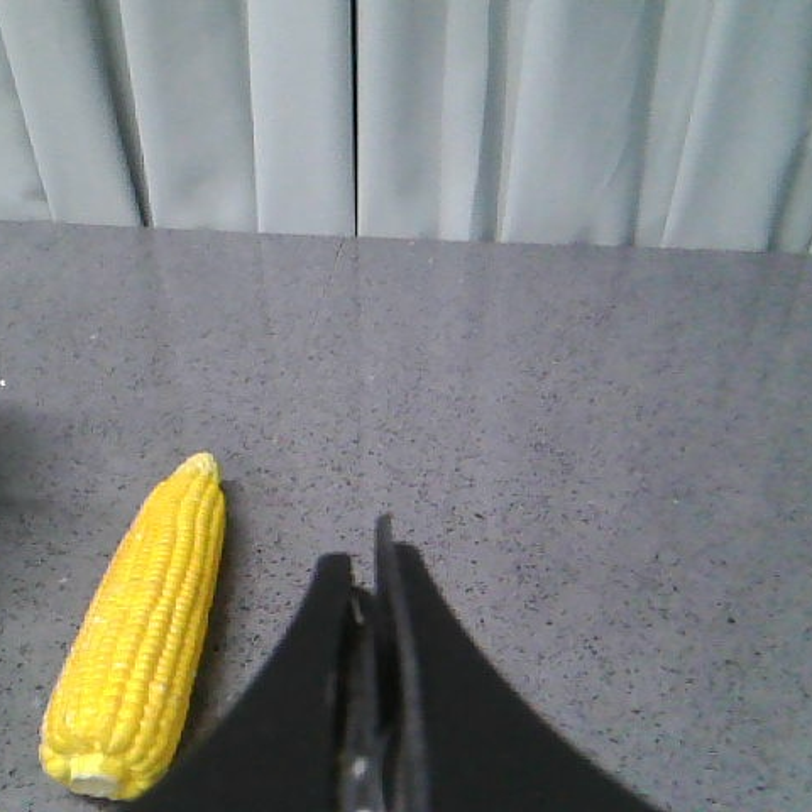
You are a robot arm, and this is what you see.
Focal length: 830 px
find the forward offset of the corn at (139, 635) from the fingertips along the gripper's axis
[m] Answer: The corn at (139, 635): 0.171 m.
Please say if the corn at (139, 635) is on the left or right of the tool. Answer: Left, judging by the image.
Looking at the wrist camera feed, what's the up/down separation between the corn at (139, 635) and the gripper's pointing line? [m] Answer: The corn at (139, 635) is 0.133 m down.
